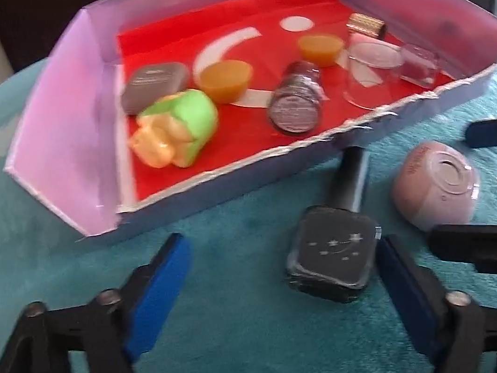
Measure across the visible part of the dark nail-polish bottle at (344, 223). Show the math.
Actual size ≈ 3.2 cm
Edge pixels: (305, 211), (380, 234)
Size in the image = √((380 - 305)² + (234 - 211)²) = 78 px
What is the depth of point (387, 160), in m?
0.157
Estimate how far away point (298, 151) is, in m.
0.117
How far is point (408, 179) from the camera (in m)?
0.124
